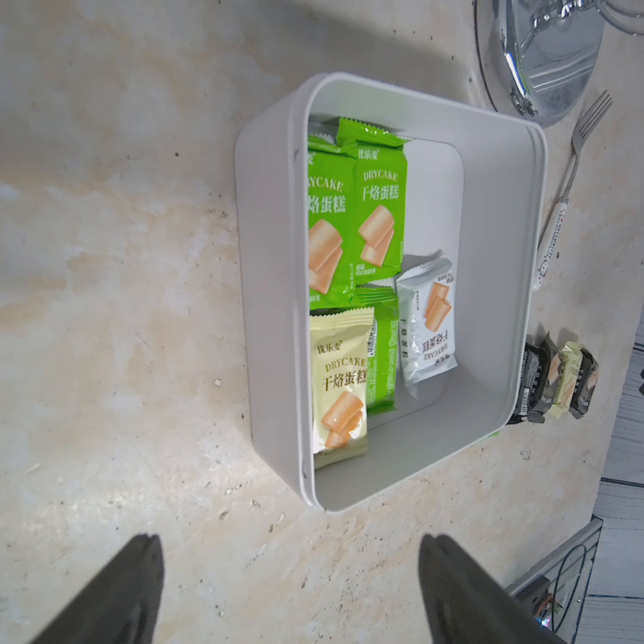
The TCP must translate sideways to align with the cream packet at (x=339, y=385), by 0.034 metres right.
Relative to the jaws, the side-to-side position of the white packet at (x=429, y=317) is 0.104 metres right.
